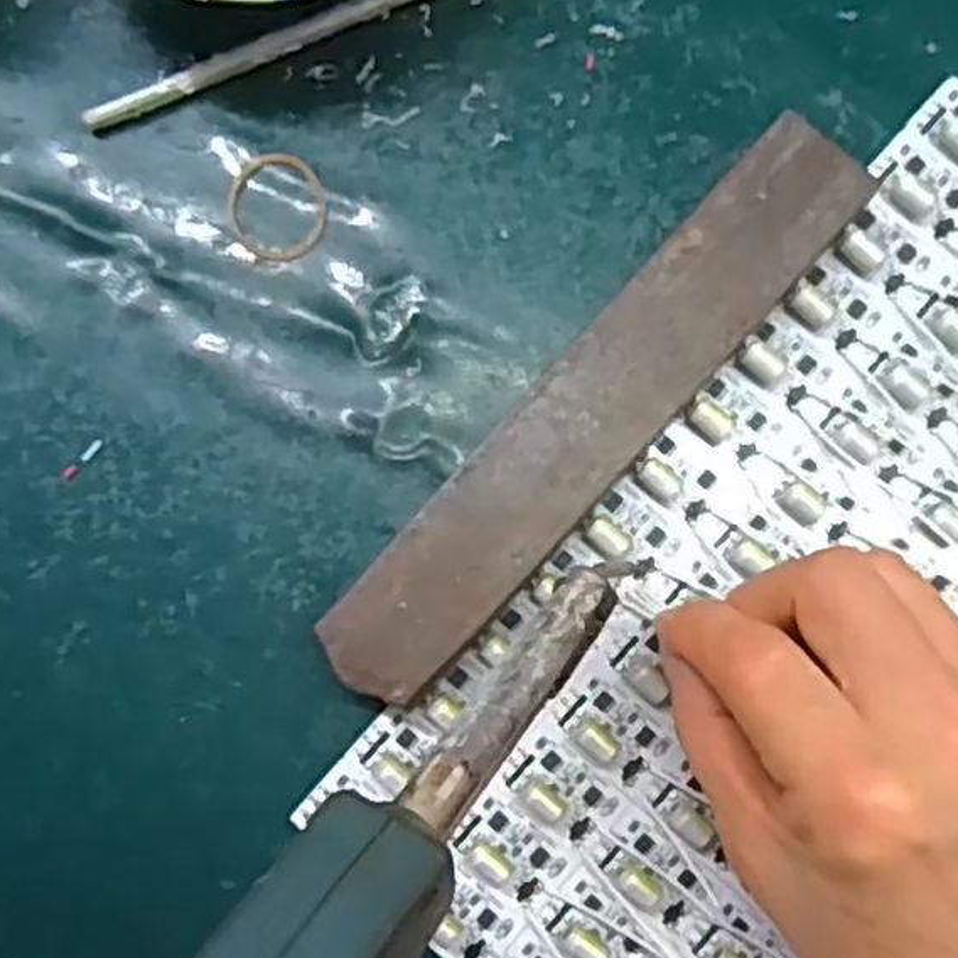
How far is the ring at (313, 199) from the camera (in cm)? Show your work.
Edges: (278, 152), (278, 266)
Actual span ≈ 3.3 cm
Span in pixels = 266 - 152 = 114 px
Focal length ≈ 1010 px
Depth = focal length × actual span / span in pixels = 1010 × 3.3 / 114 = 29.2 cm
